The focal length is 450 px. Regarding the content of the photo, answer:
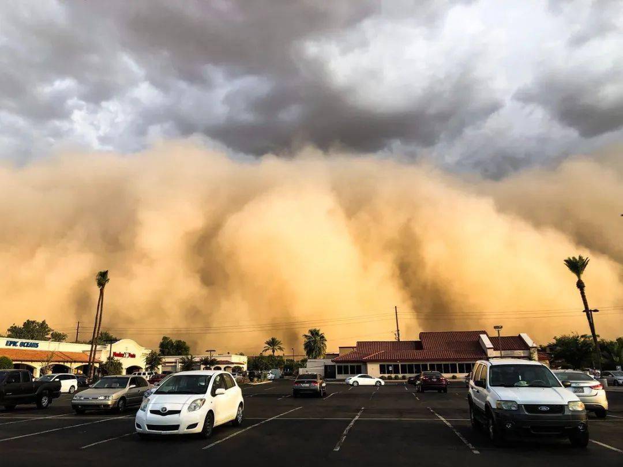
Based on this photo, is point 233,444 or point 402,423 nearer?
point 233,444

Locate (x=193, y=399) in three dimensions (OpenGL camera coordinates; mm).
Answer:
(-3103, -4363, -11789)

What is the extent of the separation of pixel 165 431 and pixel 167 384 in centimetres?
176

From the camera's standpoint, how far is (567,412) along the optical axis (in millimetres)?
10250

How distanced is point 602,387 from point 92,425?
18819 mm

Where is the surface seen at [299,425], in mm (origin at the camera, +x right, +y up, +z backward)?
(-431, -6667, -15578)

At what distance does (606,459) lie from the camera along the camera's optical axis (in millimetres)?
9461

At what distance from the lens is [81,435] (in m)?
13.4

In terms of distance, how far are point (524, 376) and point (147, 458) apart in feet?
30.9

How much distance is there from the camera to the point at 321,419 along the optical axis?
17234 mm

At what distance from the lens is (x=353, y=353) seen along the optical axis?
7594 centimetres

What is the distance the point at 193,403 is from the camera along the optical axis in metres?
11.7

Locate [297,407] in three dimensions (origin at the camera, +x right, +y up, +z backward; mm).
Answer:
(-693, -8896, -22922)

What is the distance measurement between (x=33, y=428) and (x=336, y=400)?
56.2ft

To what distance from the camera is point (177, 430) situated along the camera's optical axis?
11336 mm

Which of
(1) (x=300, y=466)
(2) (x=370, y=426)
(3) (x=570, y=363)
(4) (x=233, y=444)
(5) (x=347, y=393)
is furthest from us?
(3) (x=570, y=363)

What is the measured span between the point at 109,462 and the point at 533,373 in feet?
34.2

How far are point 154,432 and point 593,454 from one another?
1035 cm

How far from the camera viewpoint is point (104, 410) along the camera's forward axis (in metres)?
20.0

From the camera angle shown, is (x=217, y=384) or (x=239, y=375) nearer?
(x=217, y=384)

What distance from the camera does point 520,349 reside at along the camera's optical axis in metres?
69.5

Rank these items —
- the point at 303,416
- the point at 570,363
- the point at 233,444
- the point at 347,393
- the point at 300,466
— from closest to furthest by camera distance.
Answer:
the point at 300,466
the point at 233,444
the point at 303,416
the point at 347,393
the point at 570,363

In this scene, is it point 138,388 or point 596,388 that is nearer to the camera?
point 596,388
